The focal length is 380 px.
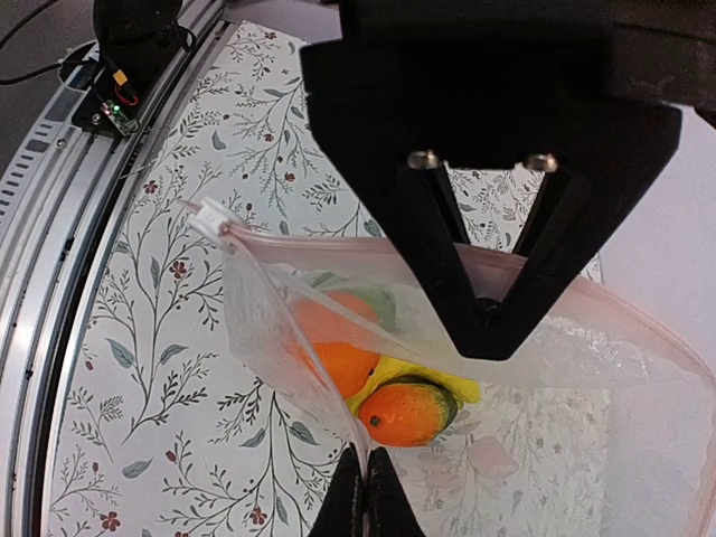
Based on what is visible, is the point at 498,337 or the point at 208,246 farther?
the point at 208,246

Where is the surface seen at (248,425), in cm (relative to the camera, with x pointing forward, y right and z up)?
(30.3, -9.6, -13.9)

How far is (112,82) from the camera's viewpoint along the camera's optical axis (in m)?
0.331

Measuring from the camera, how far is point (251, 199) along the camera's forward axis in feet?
1.240

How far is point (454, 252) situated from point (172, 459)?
301mm

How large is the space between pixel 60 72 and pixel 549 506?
83.4 centimetres

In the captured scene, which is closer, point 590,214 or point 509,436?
point 590,214

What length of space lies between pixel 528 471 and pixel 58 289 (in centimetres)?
55.2

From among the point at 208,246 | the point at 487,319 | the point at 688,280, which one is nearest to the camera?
the point at 487,319

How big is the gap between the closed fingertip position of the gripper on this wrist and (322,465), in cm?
25.9

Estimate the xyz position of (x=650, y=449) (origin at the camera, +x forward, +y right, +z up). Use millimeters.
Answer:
(411, 438, -275)

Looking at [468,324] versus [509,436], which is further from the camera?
[509,436]

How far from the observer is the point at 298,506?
29.2 cm

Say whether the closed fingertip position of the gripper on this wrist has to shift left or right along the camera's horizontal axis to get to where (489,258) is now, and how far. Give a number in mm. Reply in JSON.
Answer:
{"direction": "right", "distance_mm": 32}

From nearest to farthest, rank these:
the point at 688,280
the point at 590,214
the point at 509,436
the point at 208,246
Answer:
1. the point at 590,214
2. the point at 208,246
3. the point at 509,436
4. the point at 688,280

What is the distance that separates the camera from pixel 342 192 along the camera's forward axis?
42.7cm

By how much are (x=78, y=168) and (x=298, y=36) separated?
38.3cm

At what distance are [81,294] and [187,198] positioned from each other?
0.141m

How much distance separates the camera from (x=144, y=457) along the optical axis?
25.6 centimetres

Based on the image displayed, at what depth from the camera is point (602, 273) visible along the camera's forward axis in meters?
0.601

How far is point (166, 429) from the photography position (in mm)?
273

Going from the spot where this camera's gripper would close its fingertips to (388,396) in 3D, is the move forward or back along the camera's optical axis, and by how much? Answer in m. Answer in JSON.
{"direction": "forward", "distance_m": 0.166}

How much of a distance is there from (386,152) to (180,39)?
0.495 metres

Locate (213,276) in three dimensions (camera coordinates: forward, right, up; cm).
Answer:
(33.6, -13.6, -1.0)

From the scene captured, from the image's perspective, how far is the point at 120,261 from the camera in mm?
302

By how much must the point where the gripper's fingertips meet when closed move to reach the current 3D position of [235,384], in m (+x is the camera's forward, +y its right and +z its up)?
(0.218, -0.110, -0.051)

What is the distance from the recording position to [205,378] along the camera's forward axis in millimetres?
302
